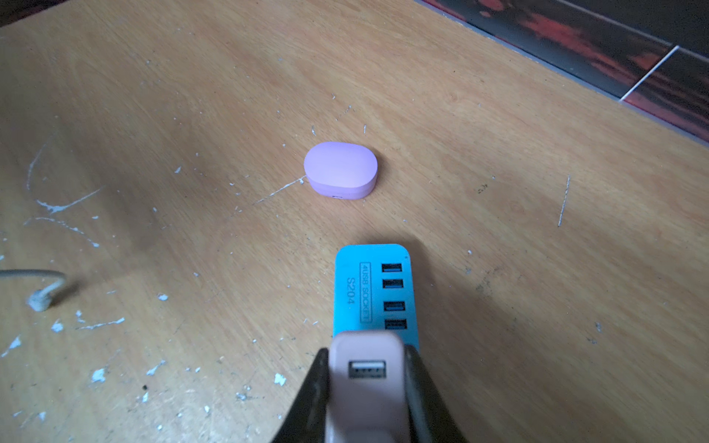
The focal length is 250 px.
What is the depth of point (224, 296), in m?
0.181
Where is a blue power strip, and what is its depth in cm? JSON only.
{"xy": [347, 291], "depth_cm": 14.7}
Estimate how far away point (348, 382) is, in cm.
7.7
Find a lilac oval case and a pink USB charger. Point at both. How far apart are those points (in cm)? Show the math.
Lilac oval case: pixel (340, 170), depth ≈ 19.8 cm
Pink USB charger: pixel (366, 345), depth ≈ 8.1 cm
Offset in the image plane ≈ 7.7 cm
Depth offset = 19.8 - 8.1 = 11.7 cm
Distance = sqrt(offset in the image plane^2 + depth offset^2) = sqrt(7.7^2 + 11.7^2) = 14.0 cm
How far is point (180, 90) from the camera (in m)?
0.274
